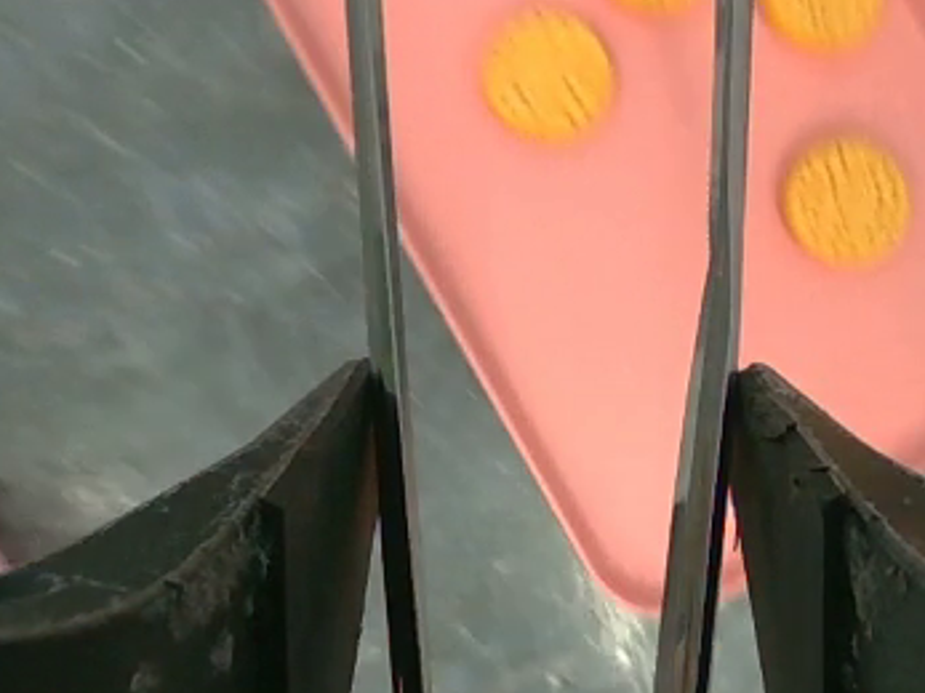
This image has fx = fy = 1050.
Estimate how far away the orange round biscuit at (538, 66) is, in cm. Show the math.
True size ≈ 4.9 cm
Opposite edges: (501, 29), (595, 123)
Apparent size = √((595 - 501)² + (123 - 29)²) = 133 px
Distance = focal length · true size / apparent size = 1050 · 4.9 / 133 = 38.7 cm
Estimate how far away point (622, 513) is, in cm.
38.3
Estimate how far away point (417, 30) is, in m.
0.38
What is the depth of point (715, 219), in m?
0.39
